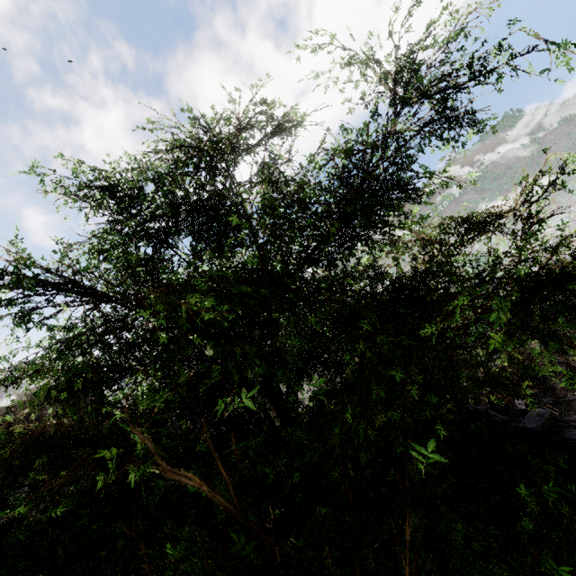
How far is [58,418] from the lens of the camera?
6.24 meters

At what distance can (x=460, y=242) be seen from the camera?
581cm

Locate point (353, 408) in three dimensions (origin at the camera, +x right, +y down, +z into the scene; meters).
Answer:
(0.80, 1.47, 3.54)

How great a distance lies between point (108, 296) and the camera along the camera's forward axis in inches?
114

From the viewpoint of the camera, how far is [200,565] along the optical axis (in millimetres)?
1357

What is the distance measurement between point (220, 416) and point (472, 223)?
651cm

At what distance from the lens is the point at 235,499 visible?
132cm

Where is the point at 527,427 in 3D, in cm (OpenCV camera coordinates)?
(436, 253, 523)

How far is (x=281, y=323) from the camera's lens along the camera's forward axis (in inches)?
147

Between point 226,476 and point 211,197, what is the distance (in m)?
3.97

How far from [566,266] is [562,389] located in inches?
585

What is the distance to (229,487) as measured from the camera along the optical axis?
4.37 ft

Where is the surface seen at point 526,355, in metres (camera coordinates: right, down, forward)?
(14.72, 4.20, 17.81)

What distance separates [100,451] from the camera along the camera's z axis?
1571mm

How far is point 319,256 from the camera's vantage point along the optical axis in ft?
12.4

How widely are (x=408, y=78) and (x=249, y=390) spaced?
6.81 metres

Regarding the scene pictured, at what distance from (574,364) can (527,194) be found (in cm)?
1561
